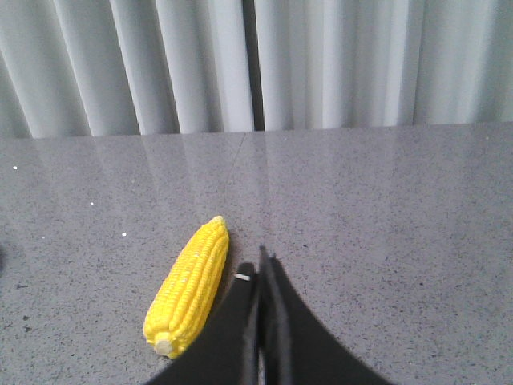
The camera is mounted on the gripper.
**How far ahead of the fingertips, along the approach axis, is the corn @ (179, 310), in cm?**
Roughly 17.0 cm ahead of the tips.

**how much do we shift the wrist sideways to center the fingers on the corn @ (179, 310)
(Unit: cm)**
For the corn @ (179, 310): 6.6 cm left.

